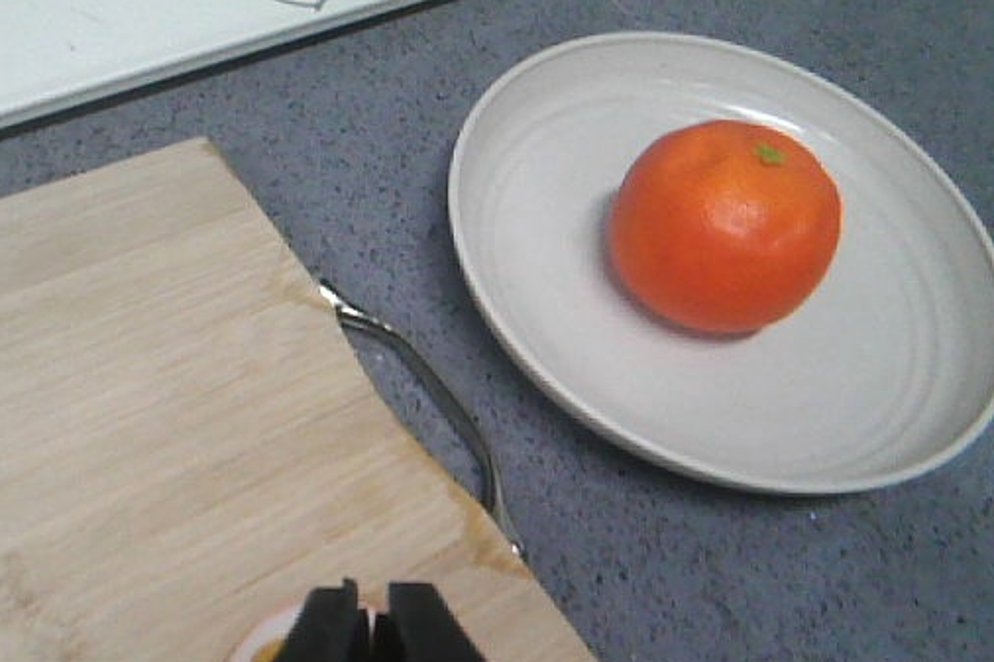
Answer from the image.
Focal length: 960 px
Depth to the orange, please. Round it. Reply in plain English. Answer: Its depth is about 0.30 m.
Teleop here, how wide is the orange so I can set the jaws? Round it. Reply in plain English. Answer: I'd put it at 0.07 m.
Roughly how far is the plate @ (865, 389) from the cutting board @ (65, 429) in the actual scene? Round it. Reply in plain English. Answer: My estimate is 0.27 m.
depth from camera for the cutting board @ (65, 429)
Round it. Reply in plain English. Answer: Depth: 0.26 m.
